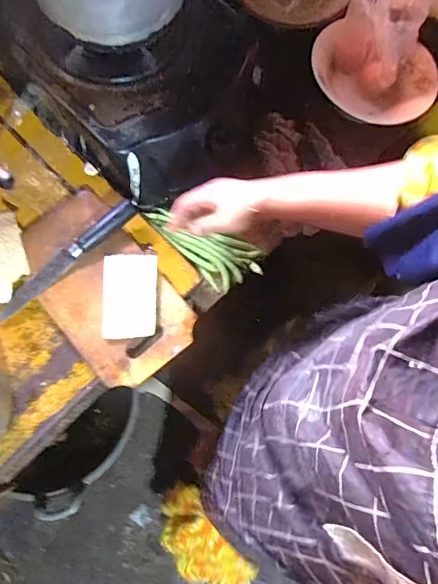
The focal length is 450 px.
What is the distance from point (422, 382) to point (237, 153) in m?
0.538

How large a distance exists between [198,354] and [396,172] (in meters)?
0.798

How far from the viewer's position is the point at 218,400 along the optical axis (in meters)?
1.128

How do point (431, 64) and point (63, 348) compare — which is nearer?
point (63, 348)

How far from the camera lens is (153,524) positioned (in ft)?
3.754

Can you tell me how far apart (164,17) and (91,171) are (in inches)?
8.99

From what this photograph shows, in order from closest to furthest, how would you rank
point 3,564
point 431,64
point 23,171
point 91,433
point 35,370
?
point 35,370
point 23,171
point 431,64
point 91,433
point 3,564

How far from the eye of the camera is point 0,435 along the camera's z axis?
573 mm

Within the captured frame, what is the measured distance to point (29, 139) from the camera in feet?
2.238

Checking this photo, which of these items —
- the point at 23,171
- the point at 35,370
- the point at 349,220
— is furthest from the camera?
the point at 23,171

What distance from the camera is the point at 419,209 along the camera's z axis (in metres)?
0.413

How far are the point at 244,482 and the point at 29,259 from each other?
427mm

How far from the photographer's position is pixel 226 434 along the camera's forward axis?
2.202ft

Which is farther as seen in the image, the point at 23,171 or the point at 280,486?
the point at 23,171

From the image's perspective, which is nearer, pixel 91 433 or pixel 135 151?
pixel 135 151

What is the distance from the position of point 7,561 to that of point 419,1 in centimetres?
143.3

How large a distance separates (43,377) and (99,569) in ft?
2.611

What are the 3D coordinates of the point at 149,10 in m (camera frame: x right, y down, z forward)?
(-0.086, -0.329, 0.551)

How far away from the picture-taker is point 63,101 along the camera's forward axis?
2.059ft

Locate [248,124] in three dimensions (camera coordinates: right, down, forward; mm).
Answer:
(40, -253, 720)

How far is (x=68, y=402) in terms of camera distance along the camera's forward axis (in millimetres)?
599

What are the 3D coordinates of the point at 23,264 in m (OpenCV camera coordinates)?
(-0.276, -0.037, 0.615)

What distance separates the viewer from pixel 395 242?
450 mm
